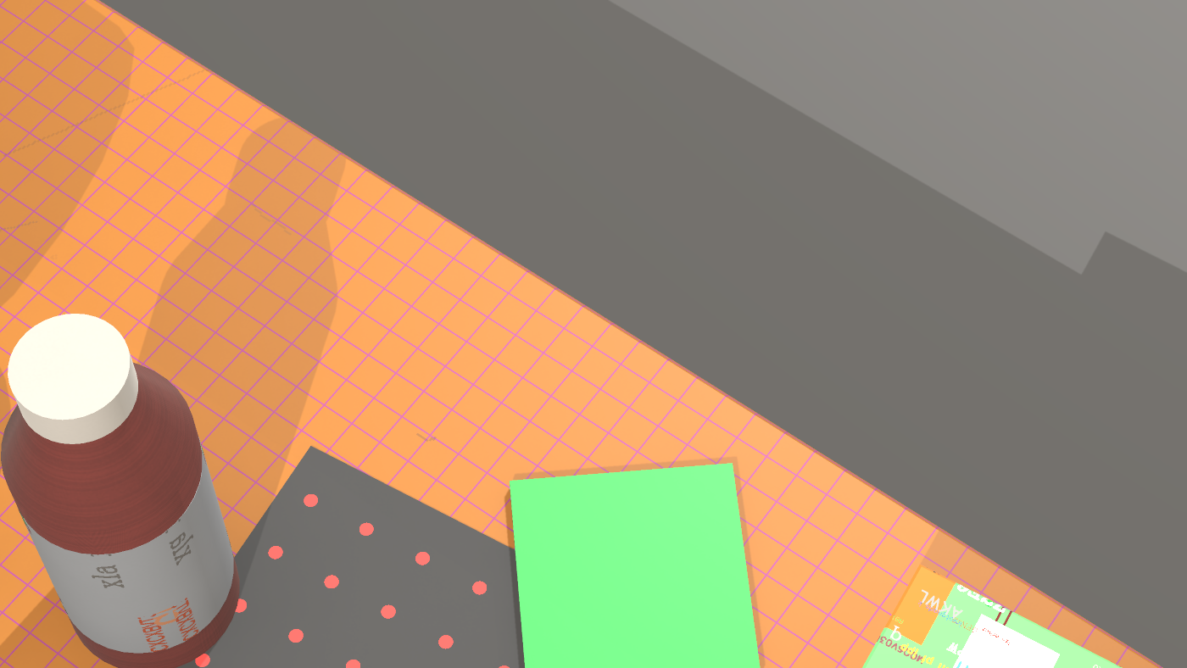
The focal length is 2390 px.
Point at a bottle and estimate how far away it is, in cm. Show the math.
Location: (117, 496)
Edges: (27, 529), (203, 454)
Size in pixels = √((203 - 27)² + (529 - 454)²) = 191 px
True size ≈ 5.0 cm
Depth = focal length · true size / size in pixels = 2390 · 5.0 / 191 = 62.6 cm
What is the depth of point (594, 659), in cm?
69.6
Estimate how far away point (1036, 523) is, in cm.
126.3
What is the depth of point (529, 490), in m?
0.723
